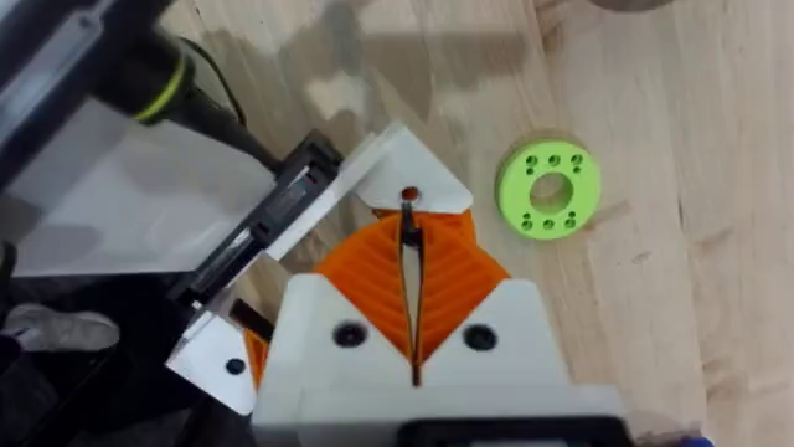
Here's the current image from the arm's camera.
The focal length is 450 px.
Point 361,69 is 0.0 centimetres above the table.
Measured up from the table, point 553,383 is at 30.6 centimetres.
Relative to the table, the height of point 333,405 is 31.0 centimetres.
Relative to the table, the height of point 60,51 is 29.3 centimetres.
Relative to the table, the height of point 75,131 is 27.2 centimetres.
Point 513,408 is 31.3 centimetres above the table.
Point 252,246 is 18.7 centimetres above the table.
